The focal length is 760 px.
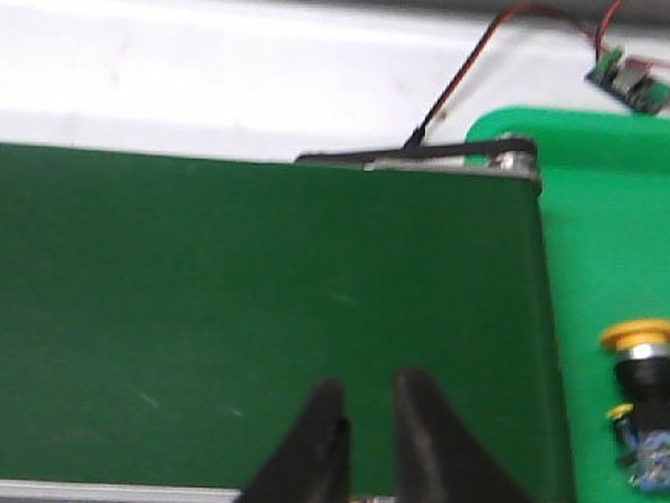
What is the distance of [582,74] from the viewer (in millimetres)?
468

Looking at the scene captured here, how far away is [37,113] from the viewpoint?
42.7 cm

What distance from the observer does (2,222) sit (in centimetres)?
31.9

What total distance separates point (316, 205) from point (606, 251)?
0.565 ft

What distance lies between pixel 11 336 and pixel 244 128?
183mm

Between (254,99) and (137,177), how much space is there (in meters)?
0.13

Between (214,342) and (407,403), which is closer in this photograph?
(407,403)

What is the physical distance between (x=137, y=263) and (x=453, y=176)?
5.61 inches

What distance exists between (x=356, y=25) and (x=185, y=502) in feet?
1.04

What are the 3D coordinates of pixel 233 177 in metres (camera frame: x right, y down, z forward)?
(-0.045, -0.033, 0.336)

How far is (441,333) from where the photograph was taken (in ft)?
1.00

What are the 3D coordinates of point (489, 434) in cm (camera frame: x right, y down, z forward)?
(5.8, 6.9, 28.6)

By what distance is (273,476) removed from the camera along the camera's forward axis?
3.29 inches

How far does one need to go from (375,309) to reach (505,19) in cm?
26.9

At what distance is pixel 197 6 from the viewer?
477 mm

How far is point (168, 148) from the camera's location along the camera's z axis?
0.42 m

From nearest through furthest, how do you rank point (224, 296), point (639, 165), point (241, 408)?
point (241, 408) < point (224, 296) < point (639, 165)

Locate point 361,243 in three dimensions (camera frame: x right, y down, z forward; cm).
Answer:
(1.1, -0.3, 32.3)

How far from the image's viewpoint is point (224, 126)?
431 mm

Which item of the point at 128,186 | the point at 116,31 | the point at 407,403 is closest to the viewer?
the point at 407,403

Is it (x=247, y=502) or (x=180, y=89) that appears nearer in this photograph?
(x=247, y=502)

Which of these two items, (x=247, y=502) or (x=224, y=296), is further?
(x=224, y=296)

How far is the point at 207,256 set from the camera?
31.7 cm
